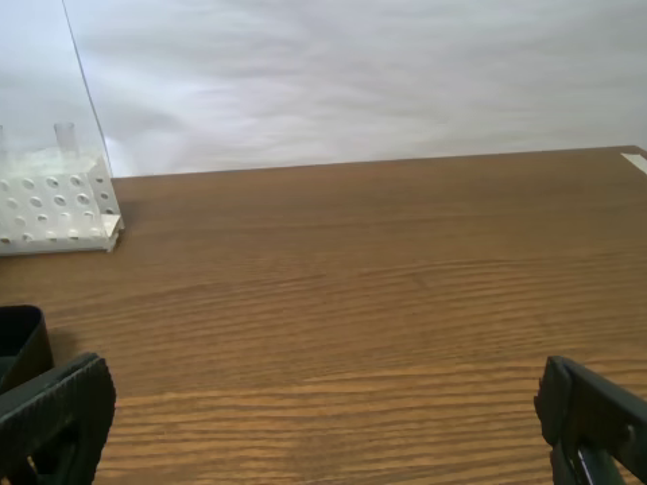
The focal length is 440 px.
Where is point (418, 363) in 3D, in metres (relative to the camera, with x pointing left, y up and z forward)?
(-0.069, -0.088, 0.319)

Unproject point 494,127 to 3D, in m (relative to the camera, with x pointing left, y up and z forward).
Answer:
(-0.244, 0.165, 0.629)

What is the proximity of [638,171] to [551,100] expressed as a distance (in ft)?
0.50

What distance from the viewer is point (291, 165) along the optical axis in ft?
2.07

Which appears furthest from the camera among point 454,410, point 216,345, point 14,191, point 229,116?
point 229,116

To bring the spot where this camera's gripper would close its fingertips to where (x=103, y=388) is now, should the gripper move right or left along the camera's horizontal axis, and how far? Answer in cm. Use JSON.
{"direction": "left", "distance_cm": 4.7}

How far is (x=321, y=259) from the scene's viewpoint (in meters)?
0.43

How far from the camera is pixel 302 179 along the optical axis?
0.59 meters

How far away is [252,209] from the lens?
52.5 cm

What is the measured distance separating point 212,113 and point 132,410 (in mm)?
405

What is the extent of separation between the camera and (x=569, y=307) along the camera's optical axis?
365 mm

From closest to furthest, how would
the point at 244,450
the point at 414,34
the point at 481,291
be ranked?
the point at 244,450 → the point at 481,291 → the point at 414,34

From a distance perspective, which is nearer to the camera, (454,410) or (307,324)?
(454,410)

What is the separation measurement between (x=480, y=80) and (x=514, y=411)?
1.501ft

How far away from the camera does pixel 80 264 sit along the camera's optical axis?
436 mm

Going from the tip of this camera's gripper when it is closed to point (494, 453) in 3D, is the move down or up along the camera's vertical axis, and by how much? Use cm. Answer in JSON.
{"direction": "down", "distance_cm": 9.6}

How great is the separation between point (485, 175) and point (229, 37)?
372 millimetres

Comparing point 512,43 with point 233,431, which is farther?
point 512,43

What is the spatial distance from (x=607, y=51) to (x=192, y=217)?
0.58m

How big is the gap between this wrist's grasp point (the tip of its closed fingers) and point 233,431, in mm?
206

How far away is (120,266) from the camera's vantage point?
433 millimetres

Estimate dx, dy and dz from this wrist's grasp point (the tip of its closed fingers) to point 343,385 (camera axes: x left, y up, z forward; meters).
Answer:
(-0.012, -0.069, 0.206)

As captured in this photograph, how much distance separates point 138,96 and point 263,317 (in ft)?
1.20

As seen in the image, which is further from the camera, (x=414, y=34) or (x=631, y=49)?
(x=631, y=49)

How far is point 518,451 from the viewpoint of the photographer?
10.16 inches

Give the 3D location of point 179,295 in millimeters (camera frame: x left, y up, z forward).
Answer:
(128, -47, 391)

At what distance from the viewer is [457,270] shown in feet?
1.36
